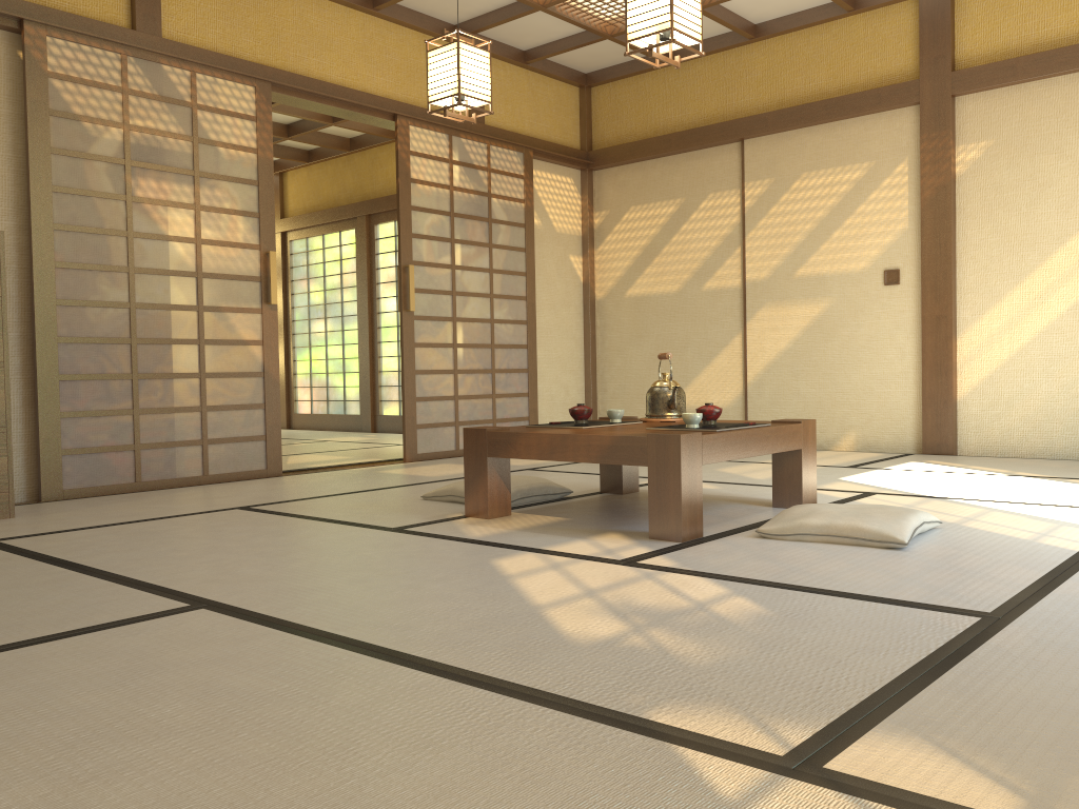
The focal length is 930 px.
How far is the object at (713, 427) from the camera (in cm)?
350.6
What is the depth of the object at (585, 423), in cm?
385.3
